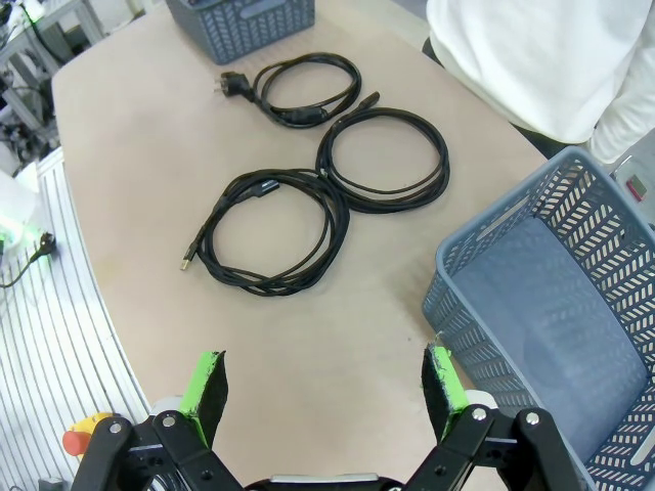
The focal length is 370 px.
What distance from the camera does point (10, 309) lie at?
562 millimetres

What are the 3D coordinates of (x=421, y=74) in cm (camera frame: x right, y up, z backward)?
(14.7, 28.1, -52.3)

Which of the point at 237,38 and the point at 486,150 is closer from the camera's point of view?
the point at 486,150

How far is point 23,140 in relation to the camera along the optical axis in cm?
129.9

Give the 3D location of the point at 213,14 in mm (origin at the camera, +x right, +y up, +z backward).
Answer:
(-170, 355, -454)

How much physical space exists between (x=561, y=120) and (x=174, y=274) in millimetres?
551

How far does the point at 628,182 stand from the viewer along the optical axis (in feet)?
3.089

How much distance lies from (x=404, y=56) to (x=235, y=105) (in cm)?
28.4

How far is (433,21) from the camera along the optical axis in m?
0.474

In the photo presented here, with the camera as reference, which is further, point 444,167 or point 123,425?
point 444,167

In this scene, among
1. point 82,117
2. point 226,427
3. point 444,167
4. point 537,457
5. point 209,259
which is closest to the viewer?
point 537,457

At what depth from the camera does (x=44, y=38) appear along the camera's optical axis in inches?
46.32

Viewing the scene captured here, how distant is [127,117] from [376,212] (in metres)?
0.442

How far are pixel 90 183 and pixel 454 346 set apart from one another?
1.785ft

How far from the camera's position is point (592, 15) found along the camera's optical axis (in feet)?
0.928

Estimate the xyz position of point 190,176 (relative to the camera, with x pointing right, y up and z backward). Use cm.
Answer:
(-18.4, 10.3, -46.8)

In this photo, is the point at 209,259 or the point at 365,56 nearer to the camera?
the point at 209,259

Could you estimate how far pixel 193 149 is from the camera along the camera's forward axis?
1.595 ft

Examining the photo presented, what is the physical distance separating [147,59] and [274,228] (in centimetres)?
47.4

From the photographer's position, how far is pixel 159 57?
58.6 cm

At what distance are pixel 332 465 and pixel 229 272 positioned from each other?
231 millimetres

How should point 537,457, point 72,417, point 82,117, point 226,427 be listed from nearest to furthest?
point 537,457 → point 226,427 → point 72,417 → point 82,117

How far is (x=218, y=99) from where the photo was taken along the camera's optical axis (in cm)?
52.2
